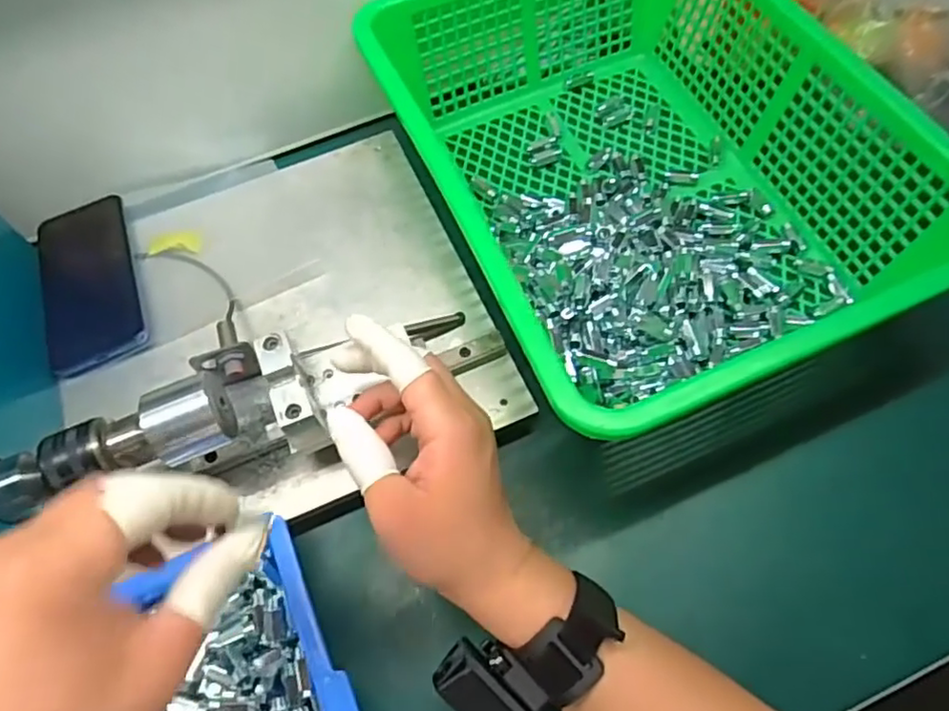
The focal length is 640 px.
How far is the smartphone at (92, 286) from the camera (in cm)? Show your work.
Edge pixels: (69, 211), (100, 366)
Actual size across the line of sight ≈ 12.0 cm
Size in pixels = √((100 - 69)² + (366 - 211)²) = 158 px
Distance from the camera = focal length × actual size / size in pixels = 640 × 12.0 / 158 = 48.6 cm
